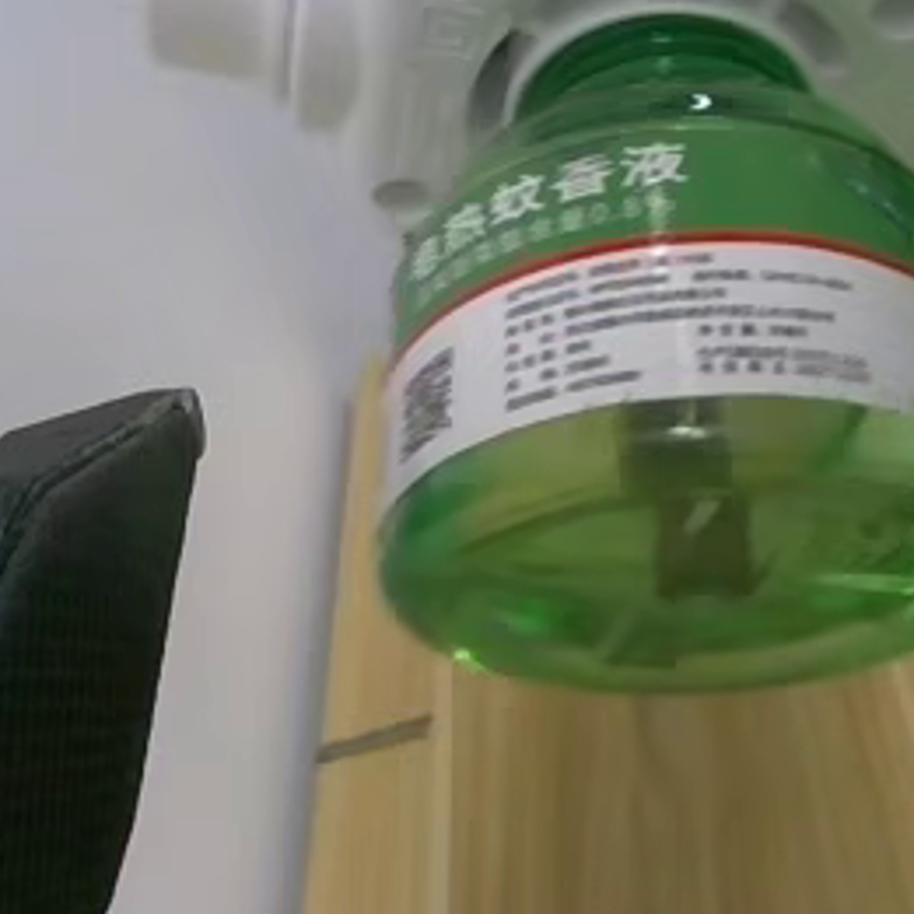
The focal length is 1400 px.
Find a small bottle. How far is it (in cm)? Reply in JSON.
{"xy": [698, 453], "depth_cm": 8.1}
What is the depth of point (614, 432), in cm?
8.1
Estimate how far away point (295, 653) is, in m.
0.503
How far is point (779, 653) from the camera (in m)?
0.104
